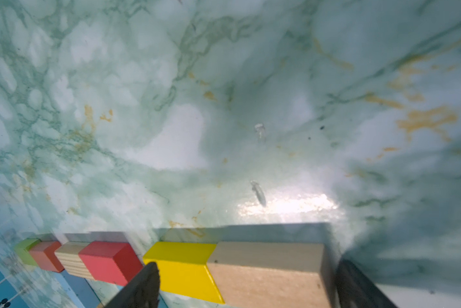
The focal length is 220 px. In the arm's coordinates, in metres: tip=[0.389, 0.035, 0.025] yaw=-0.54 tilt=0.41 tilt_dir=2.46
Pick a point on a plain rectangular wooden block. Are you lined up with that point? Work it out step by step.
Plain rectangular wooden block: at (275, 279)
Going straight down, the gripper lands at: (248, 265)
Offset right in the image ≈ 0.013 m
Offset up in the image ≈ 0.000 m
Image right, in the arm's axes = (cos(yaw), sin(yaw)) = (cos(-0.54), sin(-0.54)) = (0.858, -0.514)
Image up, in the arm's axes = (-sin(yaw), cos(yaw)) = (0.514, 0.858)
Move = offset right * image right + offset up * image up = 0.013 * (0.858, -0.514) + 0.000 * (0.514, 0.858) = (0.011, -0.007) m
Target = tip + move = (0.389, 0.035) + (0.011, -0.007) = (0.400, 0.028) m
Distance to move = sqrt(0.011^2 + (-0.007)^2) = 0.013 m
Lined up (within 0.02 m)? 0.013 < 0.02, so yes
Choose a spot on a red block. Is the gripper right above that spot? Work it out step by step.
Red block: at (113, 264)
Going straight down, the gripper lands at: (248, 265)
Offset right in the image ≈ -0.111 m
Offset up in the image ≈ -0.055 m
Image right, in the arm's axes = (cos(yaw), sin(yaw)) = (cos(-0.54), sin(-0.54)) = (0.858, -0.514)
Image up, in the arm's axes = (-sin(yaw), cos(yaw)) = (0.514, 0.858)
Move = offset right * image right + offset up * image up = -0.111 * (0.858, -0.514) + (-0.055) * (0.514, 0.858) = (-0.124, 0.010) m
Target = tip + move = (0.389, 0.035) + (-0.124, 0.010) = (0.265, 0.045) m
Distance to move = sqrt((-0.124)^2 + 0.010^2) = 0.124 m
Lined up (within 0.02 m)? 0.124 >= 0.02, so no
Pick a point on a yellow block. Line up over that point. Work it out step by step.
Yellow block: at (180, 258)
Going straight down, the gripper lands at: (248, 265)
Offset right in the image ≈ -0.043 m
Offset up in the image ≈ -0.019 m (measured parallel to the ground, though from here the point appears above the landing spot)
Image right, in the arm's axes = (cos(yaw), sin(yaw)) = (cos(-0.54), sin(-0.54)) = (0.858, -0.514)
Image up, in the arm's axes = (-sin(yaw), cos(yaw)) = (0.514, 0.858)
Move = offset right * image right + offset up * image up = -0.043 * (0.858, -0.514) + (-0.019) * (0.514, 0.858) = (-0.047, 0.006) m
Target = tip + move = (0.389, 0.035) + (-0.047, 0.006) = (0.342, 0.041) m
Distance to move = sqrt((-0.047)^2 + 0.006^2) = 0.047 m
Lined up before moving (within 0.02 m)? 0.047 >= 0.02, so no
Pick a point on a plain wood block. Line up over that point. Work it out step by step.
Plain wood block: at (66, 253)
Going straight down, the gripper lands at: (248, 265)
Offset right in the image ≈ -0.188 m
Offset up in the image ≈ -0.081 m (measured parallel to the ground, though from here the point appears above the landing spot)
Image right, in the arm's axes = (cos(yaw), sin(yaw)) = (cos(-0.54), sin(-0.54)) = (0.858, -0.514)
Image up, in the arm's axes = (-sin(yaw), cos(yaw)) = (0.514, 0.858)
Move = offset right * image right + offset up * image up = -0.188 * (0.858, -0.514) + (-0.081) * (0.514, 0.858) = (-0.203, 0.027) m
Target = tip + move = (0.389, 0.035) + (-0.203, 0.027) = (0.186, 0.062) m
Distance to move = sqrt((-0.203)^2 + 0.027^2) = 0.205 m
Lined up before moving (within 0.02 m)? 0.205 >= 0.02, so no
